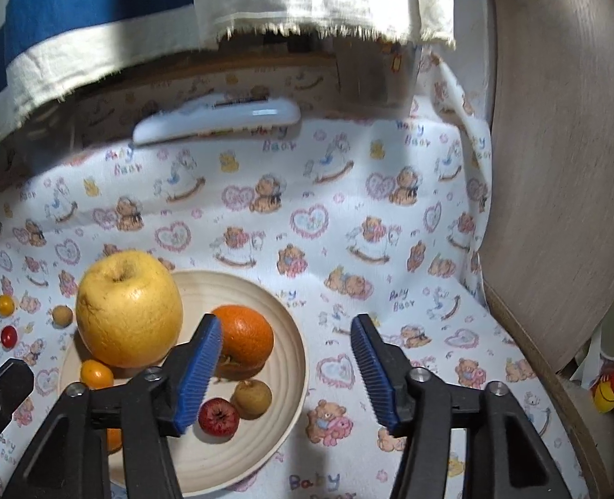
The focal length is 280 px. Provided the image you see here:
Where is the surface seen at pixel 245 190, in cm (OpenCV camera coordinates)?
(-5.3, -5.1, 23.5)

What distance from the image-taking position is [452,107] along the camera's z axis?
24.2 centimetres

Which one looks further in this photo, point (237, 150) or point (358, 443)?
point (237, 150)

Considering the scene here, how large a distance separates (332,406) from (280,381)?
0.130 feet

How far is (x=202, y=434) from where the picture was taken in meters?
0.14

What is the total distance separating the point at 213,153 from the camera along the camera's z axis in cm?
20.8

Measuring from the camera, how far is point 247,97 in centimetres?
28.3

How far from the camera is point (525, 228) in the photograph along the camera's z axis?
0.21 m

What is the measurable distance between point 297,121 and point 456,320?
246 mm

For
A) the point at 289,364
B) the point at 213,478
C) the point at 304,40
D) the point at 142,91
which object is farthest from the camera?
the point at 304,40

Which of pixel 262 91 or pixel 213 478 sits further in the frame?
pixel 262 91

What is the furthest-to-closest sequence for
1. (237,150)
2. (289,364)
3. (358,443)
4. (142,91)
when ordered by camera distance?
1. (142,91)
2. (237,150)
3. (289,364)
4. (358,443)

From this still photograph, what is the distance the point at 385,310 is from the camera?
27.6cm

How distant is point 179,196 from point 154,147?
0.160ft

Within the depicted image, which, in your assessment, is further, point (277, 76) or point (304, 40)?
point (304, 40)

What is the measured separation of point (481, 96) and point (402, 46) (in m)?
0.11

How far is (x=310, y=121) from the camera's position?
0.712 ft

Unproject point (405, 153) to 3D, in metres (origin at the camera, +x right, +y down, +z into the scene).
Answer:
(0.093, -0.090, 0.242)

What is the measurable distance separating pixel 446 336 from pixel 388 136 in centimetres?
19.5

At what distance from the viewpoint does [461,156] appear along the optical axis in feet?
0.84

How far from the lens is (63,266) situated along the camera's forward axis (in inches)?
8.93

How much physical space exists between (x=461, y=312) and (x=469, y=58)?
27.7 centimetres

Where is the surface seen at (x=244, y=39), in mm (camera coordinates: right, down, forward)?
(-103, -368, 380)
